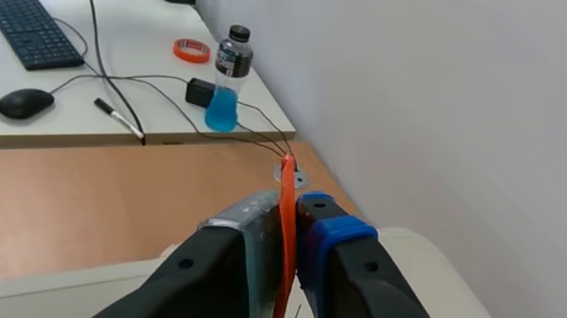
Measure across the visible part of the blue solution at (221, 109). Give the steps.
Physical size ≈ 9.0 cm
Edges: (221, 88), (221, 131)
Size in pixels = 131 - 88 = 43 px
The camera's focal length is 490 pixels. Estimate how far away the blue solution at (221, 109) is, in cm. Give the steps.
Distance from the camera = focal length · physical size / size in pixels = 490 · 9.0 / 43 = 102.6 cm
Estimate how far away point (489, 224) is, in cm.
73.3
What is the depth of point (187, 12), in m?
1.381
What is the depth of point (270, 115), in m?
1.125
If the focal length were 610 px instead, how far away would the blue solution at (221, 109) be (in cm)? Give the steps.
Distance from the camera = focal length · physical size / size in pixels = 610 · 9.0 / 43 = 127.7 cm
